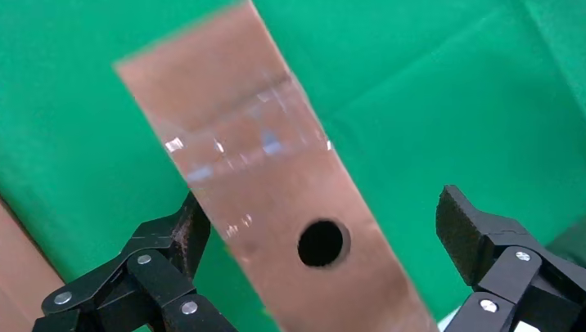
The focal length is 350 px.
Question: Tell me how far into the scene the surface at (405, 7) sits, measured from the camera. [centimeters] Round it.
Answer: 25 centimeters or so.

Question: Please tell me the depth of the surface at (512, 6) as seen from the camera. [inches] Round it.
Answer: Looks like 10 inches.

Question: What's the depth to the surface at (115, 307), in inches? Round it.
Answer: I'd estimate 4 inches.

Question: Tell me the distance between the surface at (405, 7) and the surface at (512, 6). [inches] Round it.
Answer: Roughly 3 inches.

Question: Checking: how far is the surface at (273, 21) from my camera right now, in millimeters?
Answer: The surface at (273, 21) sits about 241 millimeters away.

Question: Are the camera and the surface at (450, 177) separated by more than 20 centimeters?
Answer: yes

